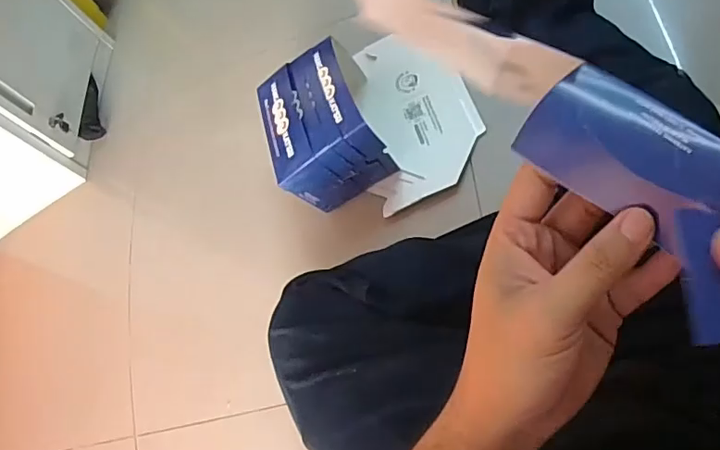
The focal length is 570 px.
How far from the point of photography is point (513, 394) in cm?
22.1

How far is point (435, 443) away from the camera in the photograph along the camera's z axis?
246 millimetres

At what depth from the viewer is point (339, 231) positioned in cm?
76.4

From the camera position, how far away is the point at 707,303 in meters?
0.160

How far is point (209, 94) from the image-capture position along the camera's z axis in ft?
3.454

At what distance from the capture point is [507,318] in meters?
0.226

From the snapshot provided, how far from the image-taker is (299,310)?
594mm

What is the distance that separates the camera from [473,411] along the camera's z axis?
0.233 meters

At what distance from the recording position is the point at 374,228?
0.742m
